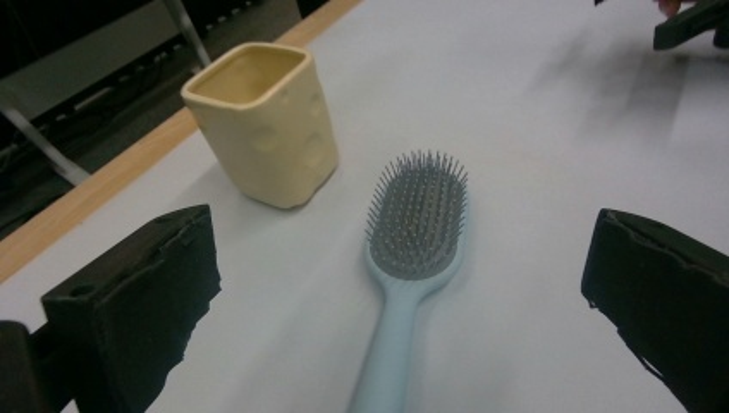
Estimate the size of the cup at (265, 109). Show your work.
Physical span ≈ 13.6 cm
Edge pixels: (231, 49), (314, 192)
Apparent span = √((314 − 231)² + (192 − 49)²) = 165 px
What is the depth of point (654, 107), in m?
0.35
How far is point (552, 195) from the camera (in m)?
0.30
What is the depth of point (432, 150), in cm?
35.7
